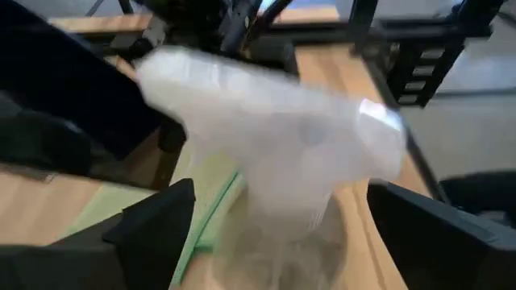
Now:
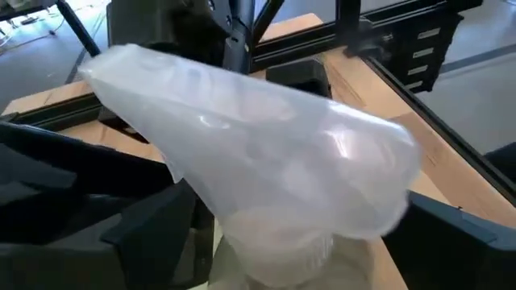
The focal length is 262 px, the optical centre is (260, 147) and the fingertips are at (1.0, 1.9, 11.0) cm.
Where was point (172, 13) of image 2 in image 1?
out of view
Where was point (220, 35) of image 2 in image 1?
[222, 6]
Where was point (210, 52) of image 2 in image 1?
[210, 17]
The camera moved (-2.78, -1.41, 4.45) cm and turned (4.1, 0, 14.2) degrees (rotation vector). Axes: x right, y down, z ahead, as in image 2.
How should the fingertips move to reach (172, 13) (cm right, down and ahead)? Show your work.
Same point in image 1: out of view, so can't triangulate
Depth ≈ 14.3 cm
Right of the camera = (x - centre x) * depth / focal length = (172 - 260) * 14.3 / 262 = -4.8 cm
Down from the camera = (y - centre y) * depth / focal length = (13 - 147) * 14.3 / 262 = -7.3 cm
From the fingertips = (right, down, depth) - fingertips = (-4.8, -7.3, 14.3) - (1.0, 1.9, 11.0) = (-5.8, -9.2, 3.3) cm
Between the fingers? no
